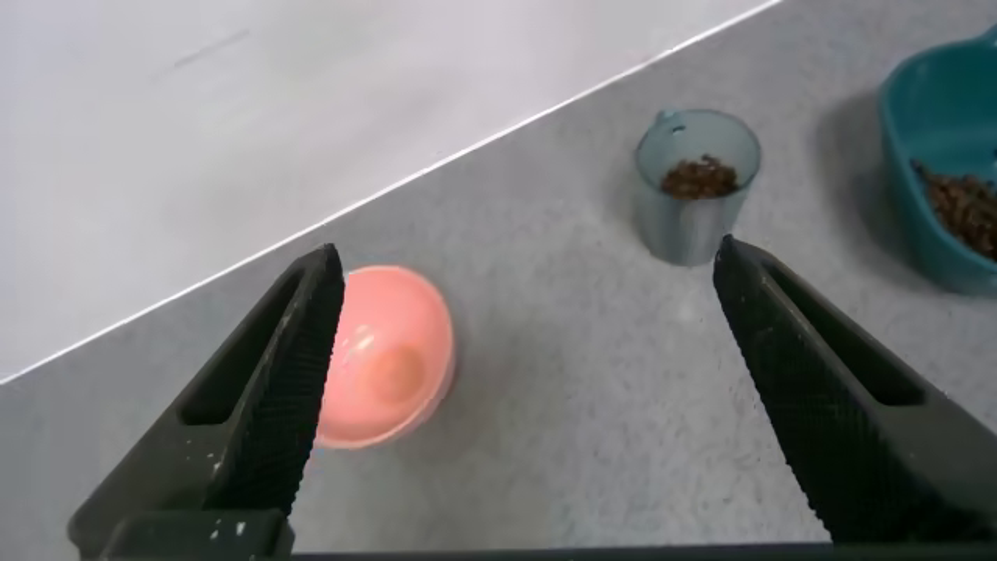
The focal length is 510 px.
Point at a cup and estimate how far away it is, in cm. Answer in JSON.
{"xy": [695, 203], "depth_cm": 33.9}
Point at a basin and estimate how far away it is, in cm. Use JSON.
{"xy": [935, 178], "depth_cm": 40.6}
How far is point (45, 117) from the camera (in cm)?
38.9
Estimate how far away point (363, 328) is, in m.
0.457
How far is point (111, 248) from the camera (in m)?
0.498
